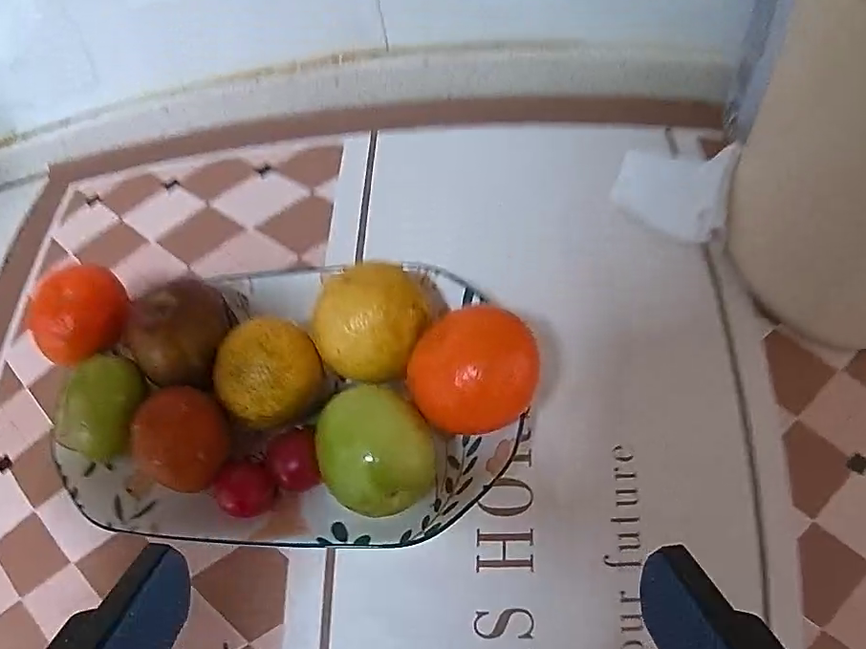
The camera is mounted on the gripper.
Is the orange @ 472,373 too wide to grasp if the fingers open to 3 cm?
Yes
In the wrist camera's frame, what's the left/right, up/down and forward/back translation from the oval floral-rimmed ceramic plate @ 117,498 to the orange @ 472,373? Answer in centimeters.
19.6 cm right, then 7.0 cm up, then 5.4 cm back
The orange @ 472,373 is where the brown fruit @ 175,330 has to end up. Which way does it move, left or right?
Right
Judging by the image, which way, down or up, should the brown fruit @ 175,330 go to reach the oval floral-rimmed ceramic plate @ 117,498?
Down
